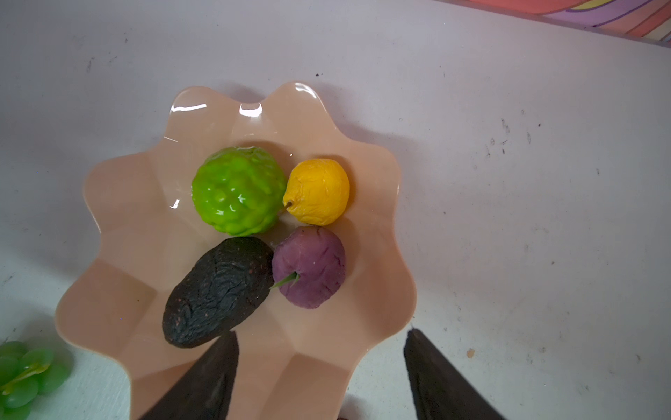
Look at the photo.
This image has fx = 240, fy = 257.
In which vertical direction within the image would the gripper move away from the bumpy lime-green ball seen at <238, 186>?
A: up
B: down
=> B
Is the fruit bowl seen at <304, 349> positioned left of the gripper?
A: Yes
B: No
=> A
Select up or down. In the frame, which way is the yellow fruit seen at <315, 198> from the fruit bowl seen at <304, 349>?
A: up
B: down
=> A
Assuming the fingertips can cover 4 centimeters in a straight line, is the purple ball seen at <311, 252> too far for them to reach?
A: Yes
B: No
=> A
